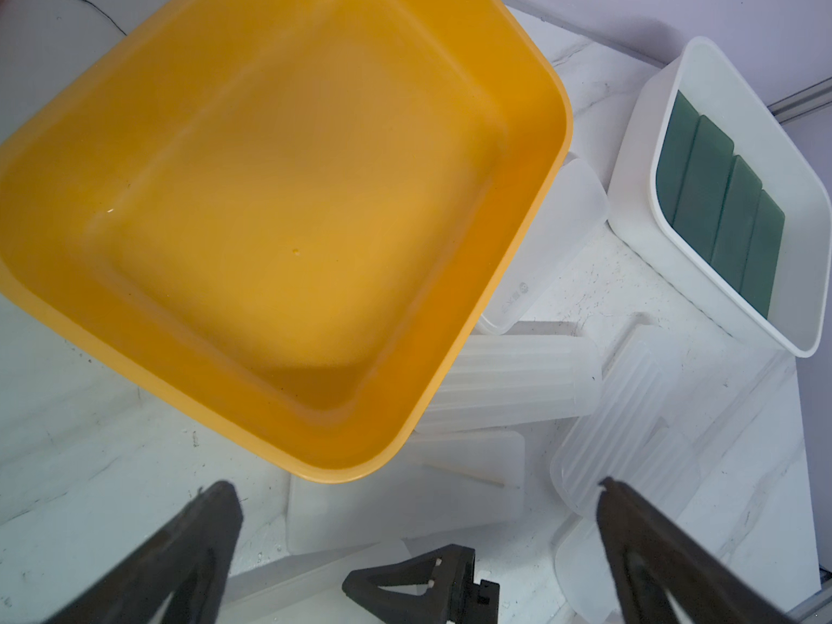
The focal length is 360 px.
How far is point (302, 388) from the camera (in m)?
0.275
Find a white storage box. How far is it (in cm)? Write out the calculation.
Pixel: (701, 72)
Opposite edges: (635, 107), (824, 307)
Size in pixels = √((824 - 635)² + (307 - 107)²) = 275 px
True size ≈ 35.9 cm
Distance = focal length × true size / size in pixels = 360 × 35.9 / 275 = 47.0 cm
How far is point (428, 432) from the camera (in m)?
0.307
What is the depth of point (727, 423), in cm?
49.1
